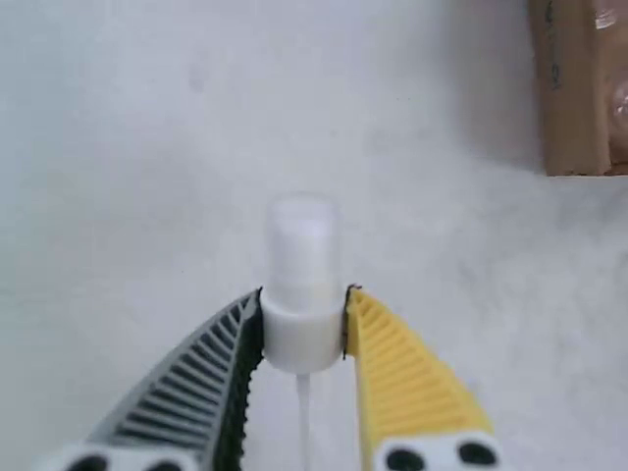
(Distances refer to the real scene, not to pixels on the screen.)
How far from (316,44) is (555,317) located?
17.9cm

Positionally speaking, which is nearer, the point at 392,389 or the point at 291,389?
the point at 392,389

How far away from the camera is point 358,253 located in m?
0.228

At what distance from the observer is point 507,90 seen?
21.1 cm

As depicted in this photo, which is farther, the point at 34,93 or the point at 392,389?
the point at 34,93

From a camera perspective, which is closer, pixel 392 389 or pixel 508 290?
pixel 392 389

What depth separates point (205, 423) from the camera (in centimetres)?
8.3

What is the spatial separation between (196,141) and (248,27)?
0.063 meters

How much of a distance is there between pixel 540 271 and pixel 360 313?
140mm

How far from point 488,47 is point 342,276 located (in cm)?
13.1

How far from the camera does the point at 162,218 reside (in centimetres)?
24.1

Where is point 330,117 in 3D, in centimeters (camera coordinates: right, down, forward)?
(0.7, -6.0, 22.4)

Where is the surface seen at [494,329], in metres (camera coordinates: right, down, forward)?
(0.090, 0.047, 0.223)

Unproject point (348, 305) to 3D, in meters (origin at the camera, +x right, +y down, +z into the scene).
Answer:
(0.009, 0.019, 0.122)

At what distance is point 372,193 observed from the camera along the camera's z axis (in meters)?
0.225

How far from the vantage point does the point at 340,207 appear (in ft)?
0.745

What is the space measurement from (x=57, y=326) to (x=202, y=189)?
11.8 cm

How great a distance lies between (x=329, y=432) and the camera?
24.0cm

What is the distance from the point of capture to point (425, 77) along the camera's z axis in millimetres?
216

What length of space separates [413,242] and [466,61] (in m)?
0.091

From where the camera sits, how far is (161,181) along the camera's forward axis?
0.784 ft
